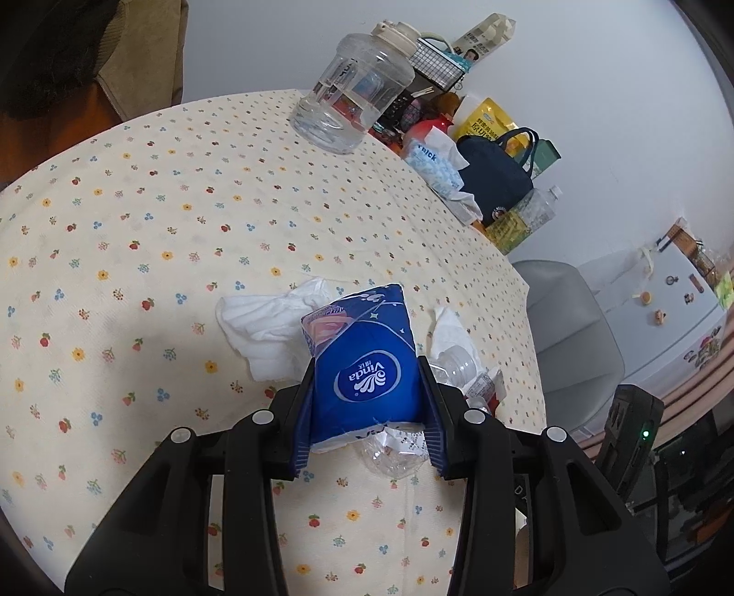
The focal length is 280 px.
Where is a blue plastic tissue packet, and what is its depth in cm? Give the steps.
Position in the image: (360, 338)
Edges: (314, 375), (416, 357)
Apparent size = √((416 − 314)² + (375 − 357)²) = 104 px
True size ≈ 4.0 cm
Depth = focal length × true size / apparent size = 280 × 4.0 / 104 = 10.8 cm
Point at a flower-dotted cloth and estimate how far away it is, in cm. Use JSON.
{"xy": [159, 247], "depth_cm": 14.6}
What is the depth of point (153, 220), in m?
0.151
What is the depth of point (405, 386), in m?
0.097
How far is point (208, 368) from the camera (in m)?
0.133
